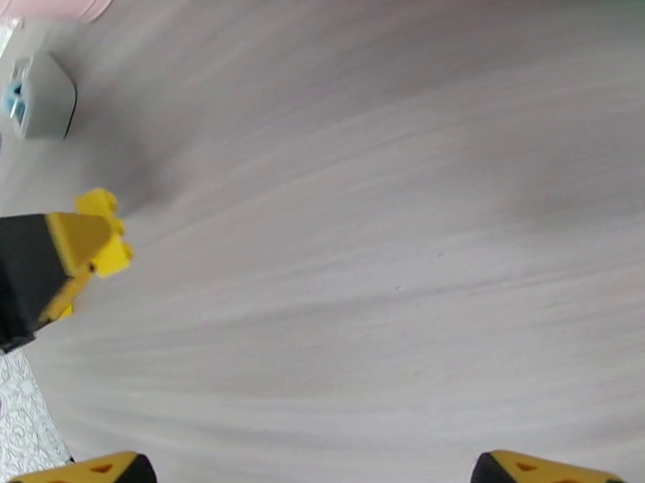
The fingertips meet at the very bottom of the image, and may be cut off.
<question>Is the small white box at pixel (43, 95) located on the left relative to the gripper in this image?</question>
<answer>yes</answer>
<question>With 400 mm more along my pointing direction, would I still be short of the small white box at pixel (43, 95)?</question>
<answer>no</answer>
